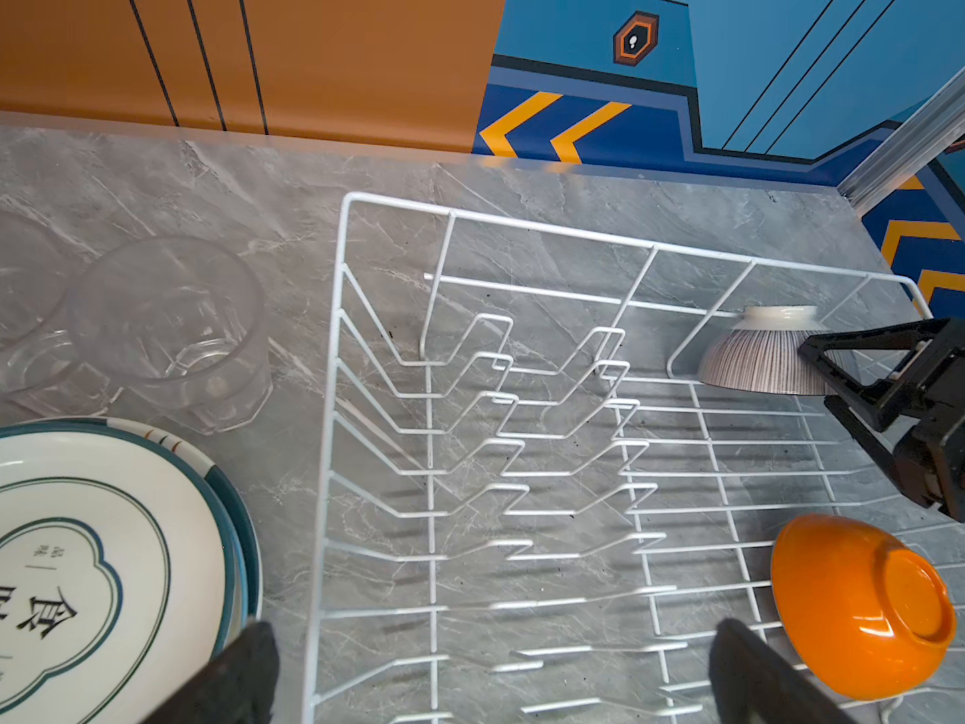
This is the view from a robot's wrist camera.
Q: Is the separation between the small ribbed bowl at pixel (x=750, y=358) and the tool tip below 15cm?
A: No.
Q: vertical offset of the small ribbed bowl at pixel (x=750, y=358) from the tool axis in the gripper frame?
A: 3.7cm down.
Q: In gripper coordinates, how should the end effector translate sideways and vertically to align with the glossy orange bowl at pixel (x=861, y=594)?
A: 22.5cm right; 13.8cm down.
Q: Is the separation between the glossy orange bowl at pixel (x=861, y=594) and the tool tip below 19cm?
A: No.
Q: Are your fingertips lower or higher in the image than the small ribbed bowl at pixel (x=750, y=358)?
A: Lower.
